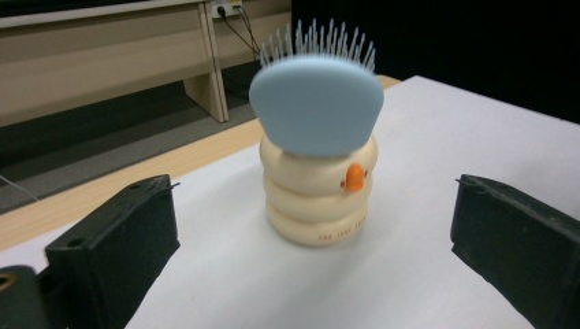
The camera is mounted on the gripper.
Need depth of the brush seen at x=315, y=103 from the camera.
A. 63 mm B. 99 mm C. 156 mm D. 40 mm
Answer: C
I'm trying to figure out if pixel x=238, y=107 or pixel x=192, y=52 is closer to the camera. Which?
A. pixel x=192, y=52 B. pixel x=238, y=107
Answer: A
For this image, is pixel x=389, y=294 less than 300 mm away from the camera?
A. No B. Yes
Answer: B
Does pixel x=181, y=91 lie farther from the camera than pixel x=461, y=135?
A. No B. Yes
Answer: B
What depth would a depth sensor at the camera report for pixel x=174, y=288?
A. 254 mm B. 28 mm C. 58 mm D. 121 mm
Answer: A
